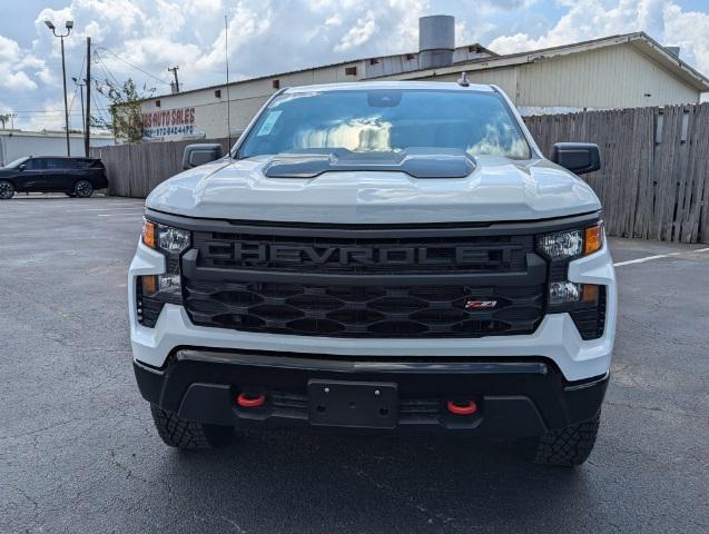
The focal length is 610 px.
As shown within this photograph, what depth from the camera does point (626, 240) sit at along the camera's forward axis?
35.9 ft

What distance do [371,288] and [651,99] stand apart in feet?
69.8

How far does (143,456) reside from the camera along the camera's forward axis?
3012mm

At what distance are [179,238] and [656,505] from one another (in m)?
2.26

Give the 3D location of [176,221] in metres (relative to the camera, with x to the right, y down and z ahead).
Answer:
(-0.67, -0.17, 2.28)

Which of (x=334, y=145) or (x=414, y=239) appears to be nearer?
(x=414, y=239)

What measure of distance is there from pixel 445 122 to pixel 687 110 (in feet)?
27.7

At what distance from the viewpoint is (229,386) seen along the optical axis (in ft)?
7.27

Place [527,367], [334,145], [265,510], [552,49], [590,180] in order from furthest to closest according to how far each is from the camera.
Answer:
[552,49], [590,180], [334,145], [265,510], [527,367]

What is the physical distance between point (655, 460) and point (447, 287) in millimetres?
1670

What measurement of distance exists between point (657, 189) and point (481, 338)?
10020mm

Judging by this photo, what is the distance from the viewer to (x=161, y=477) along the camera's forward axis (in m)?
2.81

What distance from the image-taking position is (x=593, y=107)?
18.5 m

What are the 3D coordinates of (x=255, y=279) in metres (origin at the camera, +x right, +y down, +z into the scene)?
(-0.36, 0.05, 2.18)

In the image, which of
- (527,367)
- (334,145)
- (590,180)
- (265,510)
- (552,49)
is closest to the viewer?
(527,367)

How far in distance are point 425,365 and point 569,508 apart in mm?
1034

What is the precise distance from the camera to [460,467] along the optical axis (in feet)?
9.47

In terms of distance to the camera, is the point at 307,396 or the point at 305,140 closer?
the point at 307,396

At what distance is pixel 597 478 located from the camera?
279 centimetres

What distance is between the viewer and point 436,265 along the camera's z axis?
6.97 feet

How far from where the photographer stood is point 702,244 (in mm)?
10312

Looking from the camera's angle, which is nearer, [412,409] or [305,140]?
[412,409]

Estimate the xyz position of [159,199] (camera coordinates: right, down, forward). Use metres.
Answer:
(-0.78, -0.27, 2.42)
